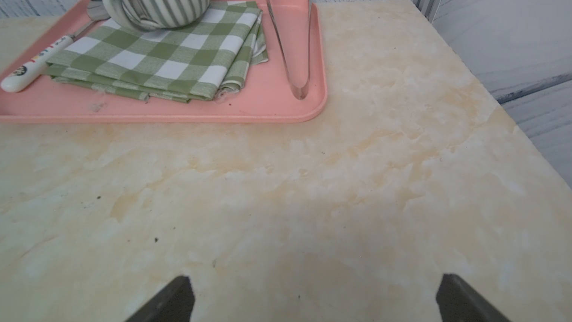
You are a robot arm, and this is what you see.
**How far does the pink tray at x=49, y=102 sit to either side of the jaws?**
The arm's lateral step to align the jaws with the pink tray is 25.2 cm left.

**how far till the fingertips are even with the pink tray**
Along where the gripper points, the separation between its tips and the pink tray is 15.8 cm.

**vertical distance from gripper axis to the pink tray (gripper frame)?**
According to the wrist camera, the pink tray sits relative to the claw's center line at 0.9 cm up.

